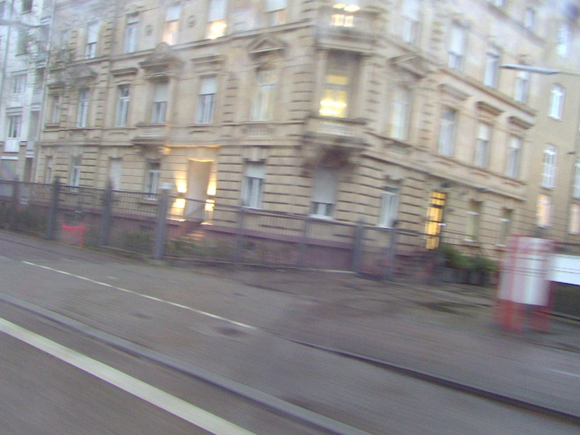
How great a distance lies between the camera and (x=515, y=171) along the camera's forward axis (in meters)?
23.2

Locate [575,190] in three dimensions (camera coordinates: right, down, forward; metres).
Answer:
(17.95, -1.61, 26.70)

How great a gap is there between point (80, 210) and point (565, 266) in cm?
1419

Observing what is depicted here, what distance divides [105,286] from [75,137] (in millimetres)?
18726

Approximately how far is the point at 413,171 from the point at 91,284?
46.3 ft

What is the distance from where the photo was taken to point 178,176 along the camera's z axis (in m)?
19.3

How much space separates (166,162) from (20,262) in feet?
36.1

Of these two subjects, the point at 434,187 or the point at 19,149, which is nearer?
the point at 434,187

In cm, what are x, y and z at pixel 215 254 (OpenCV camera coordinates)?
(-236, 114, 1259)

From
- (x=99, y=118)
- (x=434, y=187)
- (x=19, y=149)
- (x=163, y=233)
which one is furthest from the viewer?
(x=19, y=149)

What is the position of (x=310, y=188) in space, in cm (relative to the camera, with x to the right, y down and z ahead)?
(79, -111, 1617)

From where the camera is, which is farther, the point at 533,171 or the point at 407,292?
the point at 533,171

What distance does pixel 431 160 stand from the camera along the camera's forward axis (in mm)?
18933

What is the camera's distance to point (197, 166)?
19742 millimetres

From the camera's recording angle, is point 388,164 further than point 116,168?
No

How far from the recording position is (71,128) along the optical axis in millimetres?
23334

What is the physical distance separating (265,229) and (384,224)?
5146 mm

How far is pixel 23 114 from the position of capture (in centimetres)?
2616

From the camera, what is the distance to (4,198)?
15.7 m

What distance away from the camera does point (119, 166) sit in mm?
21662

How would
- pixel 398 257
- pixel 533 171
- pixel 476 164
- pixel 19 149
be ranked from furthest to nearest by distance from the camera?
pixel 19 149
pixel 533 171
pixel 476 164
pixel 398 257

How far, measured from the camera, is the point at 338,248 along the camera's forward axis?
16015 millimetres

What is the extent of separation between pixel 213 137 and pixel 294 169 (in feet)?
15.3
